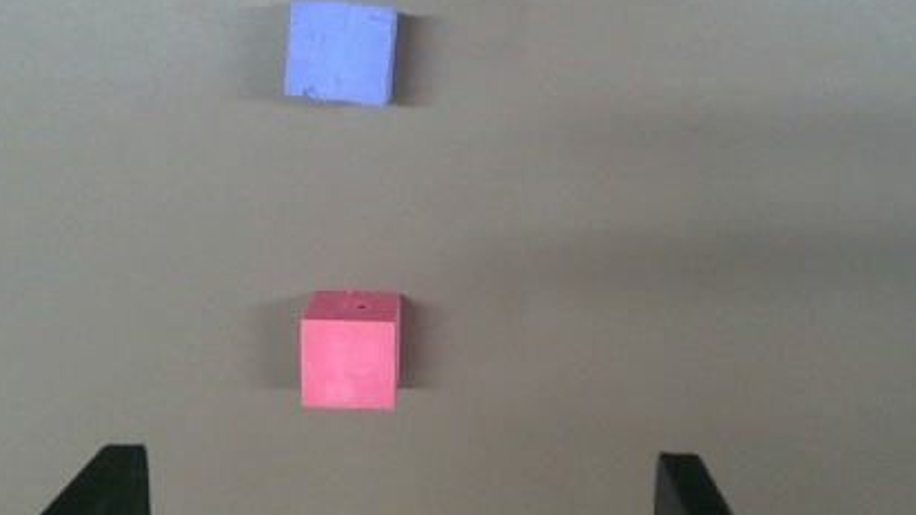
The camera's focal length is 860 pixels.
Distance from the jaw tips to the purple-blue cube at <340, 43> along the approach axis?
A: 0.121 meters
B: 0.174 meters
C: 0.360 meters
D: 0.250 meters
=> C
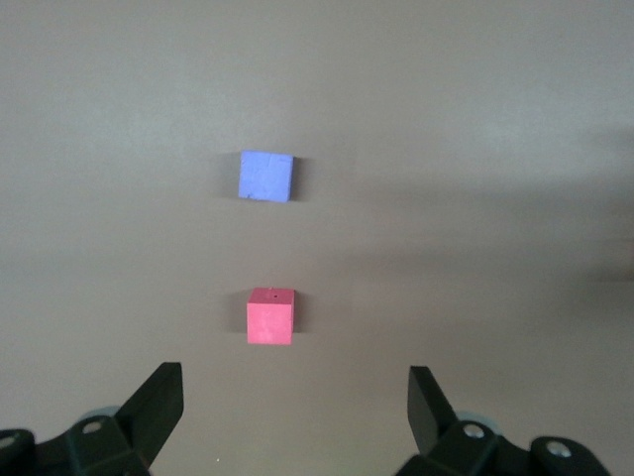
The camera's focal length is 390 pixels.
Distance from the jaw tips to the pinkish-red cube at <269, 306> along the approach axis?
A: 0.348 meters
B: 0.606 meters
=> A
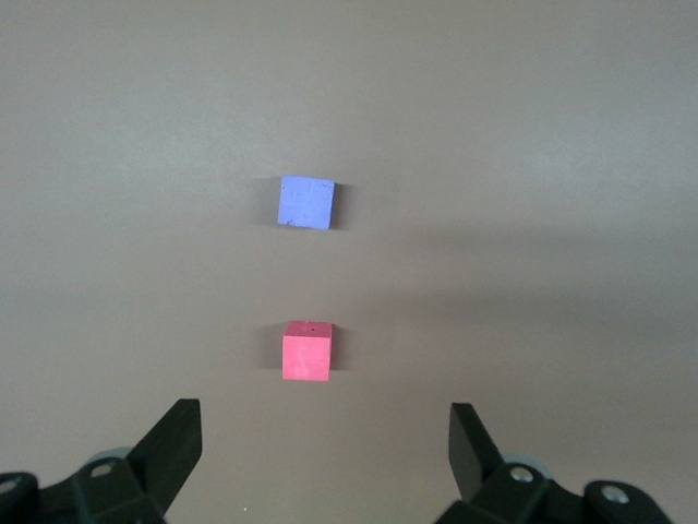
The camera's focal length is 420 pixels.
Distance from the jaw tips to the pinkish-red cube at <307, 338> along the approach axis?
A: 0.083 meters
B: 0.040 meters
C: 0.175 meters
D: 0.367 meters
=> D
